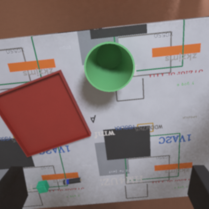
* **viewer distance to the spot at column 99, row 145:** 565 mm
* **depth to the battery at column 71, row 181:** 599 mm
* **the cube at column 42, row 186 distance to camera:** 593 mm
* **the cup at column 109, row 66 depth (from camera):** 473 mm
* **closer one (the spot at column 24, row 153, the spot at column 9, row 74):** the spot at column 9, row 74
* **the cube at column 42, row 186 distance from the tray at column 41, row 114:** 216 mm
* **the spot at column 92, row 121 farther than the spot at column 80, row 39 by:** 81 mm
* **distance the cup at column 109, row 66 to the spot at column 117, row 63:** 20 mm
